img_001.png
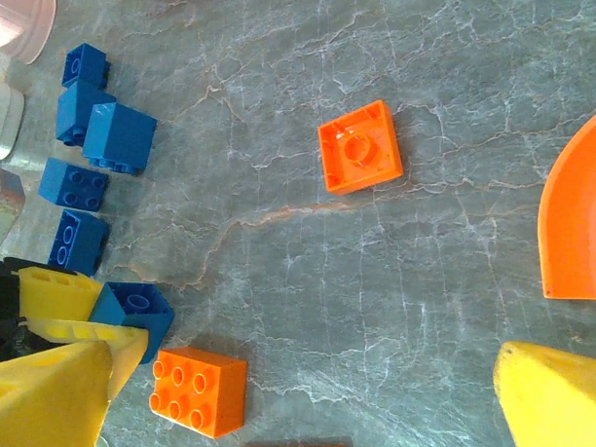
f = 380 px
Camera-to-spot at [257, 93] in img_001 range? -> 21.9cm
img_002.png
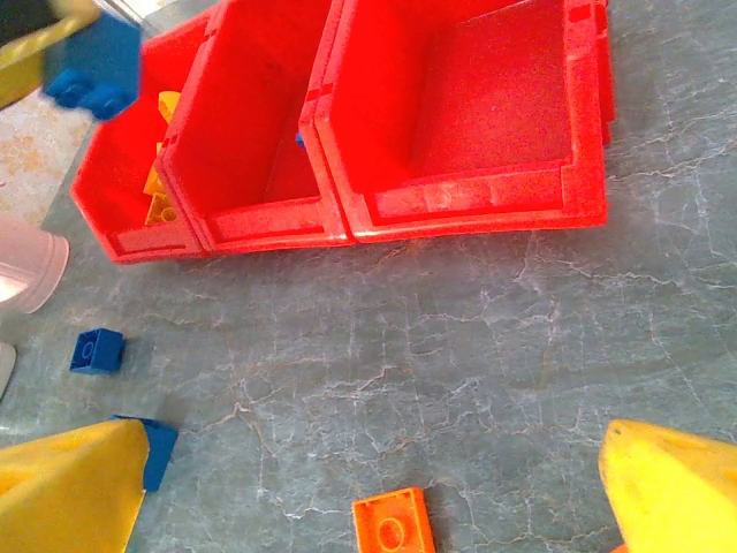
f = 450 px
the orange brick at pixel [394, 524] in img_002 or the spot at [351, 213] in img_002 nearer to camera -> the orange brick at pixel [394, 524] in img_002
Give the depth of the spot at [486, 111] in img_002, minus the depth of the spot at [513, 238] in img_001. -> 12.8cm
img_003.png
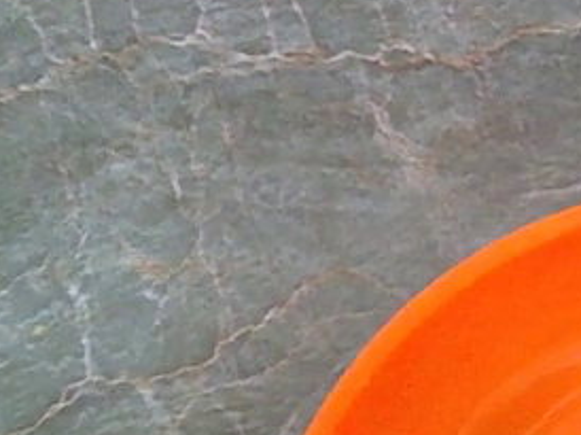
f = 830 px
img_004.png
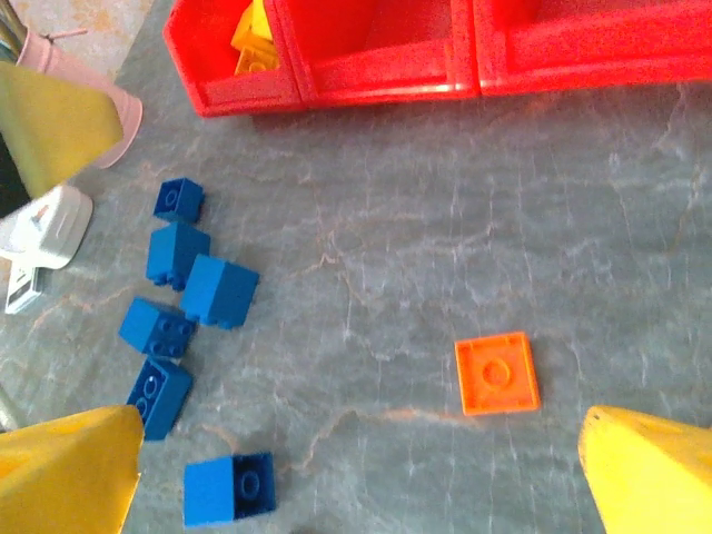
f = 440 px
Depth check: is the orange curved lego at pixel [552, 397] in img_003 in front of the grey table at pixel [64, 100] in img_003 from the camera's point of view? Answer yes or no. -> yes
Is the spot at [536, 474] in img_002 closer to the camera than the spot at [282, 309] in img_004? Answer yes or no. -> yes
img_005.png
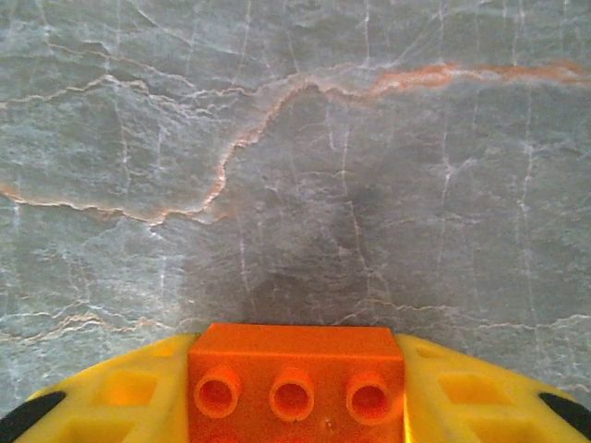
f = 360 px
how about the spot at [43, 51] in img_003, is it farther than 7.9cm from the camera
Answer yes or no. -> yes
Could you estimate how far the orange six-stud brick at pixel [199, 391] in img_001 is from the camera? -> 17.9cm
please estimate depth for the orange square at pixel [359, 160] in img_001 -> 15.8cm
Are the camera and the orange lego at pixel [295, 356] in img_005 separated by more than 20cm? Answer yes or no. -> no
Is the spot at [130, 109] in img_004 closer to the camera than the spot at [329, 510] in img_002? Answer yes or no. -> no
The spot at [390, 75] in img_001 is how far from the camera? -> 17.1cm
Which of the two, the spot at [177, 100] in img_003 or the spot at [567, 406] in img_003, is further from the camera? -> the spot at [177, 100] in img_003
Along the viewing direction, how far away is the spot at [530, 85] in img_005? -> 9.3cm
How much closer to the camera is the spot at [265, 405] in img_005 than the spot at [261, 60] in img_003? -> 3.1cm
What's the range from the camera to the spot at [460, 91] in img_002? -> 27.6cm
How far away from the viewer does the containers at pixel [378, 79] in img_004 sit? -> 25.0cm
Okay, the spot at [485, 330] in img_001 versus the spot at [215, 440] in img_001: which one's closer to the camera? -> the spot at [485, 330] in img_001
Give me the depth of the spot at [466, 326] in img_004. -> 21.7cm
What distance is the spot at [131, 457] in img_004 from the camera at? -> 8.9cm
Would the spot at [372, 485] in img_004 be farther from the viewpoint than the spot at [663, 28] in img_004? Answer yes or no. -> yes
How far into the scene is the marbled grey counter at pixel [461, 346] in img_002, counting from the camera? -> 21.9cm
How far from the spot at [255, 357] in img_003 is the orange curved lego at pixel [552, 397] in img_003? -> 3.7cm
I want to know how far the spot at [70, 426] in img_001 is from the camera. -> 7.9cm
